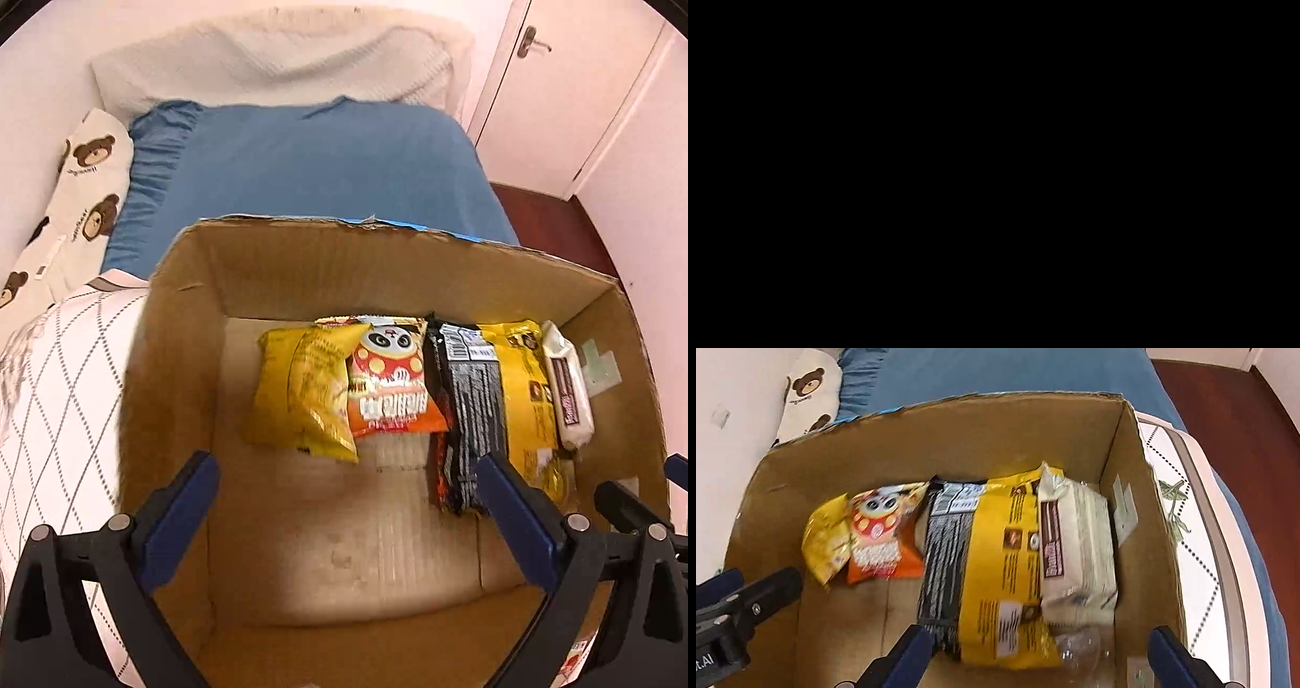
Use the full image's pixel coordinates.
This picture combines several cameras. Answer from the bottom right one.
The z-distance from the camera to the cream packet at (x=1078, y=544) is 19.0 centimeters.
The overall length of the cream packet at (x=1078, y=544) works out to 10.5 centimeters.
